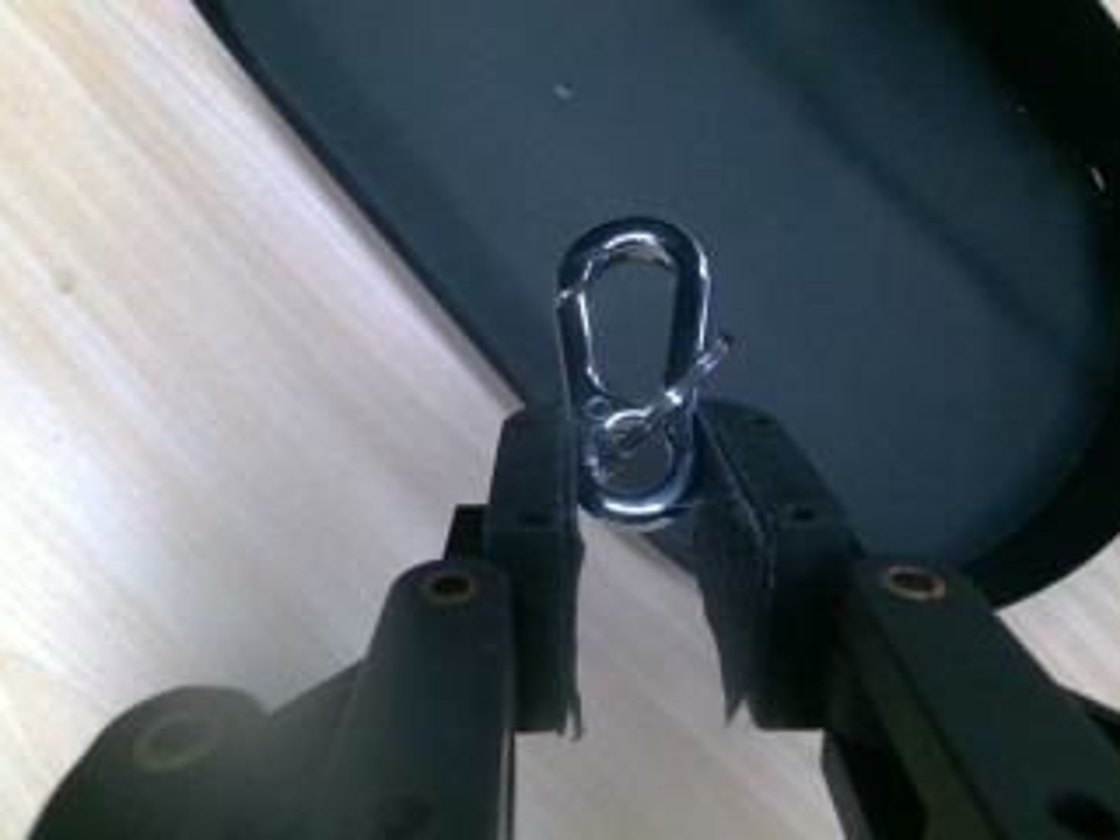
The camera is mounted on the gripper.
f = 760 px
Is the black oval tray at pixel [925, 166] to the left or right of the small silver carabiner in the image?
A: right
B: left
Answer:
A
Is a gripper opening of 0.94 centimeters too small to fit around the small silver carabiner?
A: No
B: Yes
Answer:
B
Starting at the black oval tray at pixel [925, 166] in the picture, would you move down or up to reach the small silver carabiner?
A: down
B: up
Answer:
A
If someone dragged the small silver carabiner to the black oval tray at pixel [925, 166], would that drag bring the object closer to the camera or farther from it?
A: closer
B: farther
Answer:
B
